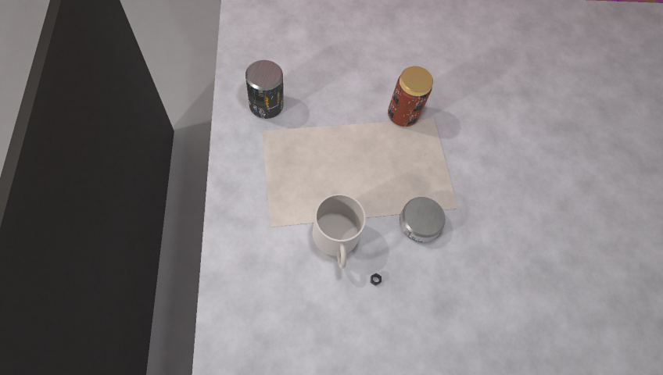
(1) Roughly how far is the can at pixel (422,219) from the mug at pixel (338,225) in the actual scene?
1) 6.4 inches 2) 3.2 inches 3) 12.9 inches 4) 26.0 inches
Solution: 1)
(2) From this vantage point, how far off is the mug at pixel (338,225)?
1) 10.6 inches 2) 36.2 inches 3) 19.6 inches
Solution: 2)
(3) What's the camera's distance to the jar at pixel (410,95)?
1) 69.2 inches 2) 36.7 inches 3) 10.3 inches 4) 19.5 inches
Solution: 2)
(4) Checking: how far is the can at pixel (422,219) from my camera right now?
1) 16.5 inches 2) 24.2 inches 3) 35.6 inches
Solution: 3)
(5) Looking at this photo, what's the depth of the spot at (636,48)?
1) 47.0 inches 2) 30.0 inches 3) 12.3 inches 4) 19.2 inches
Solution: 1)
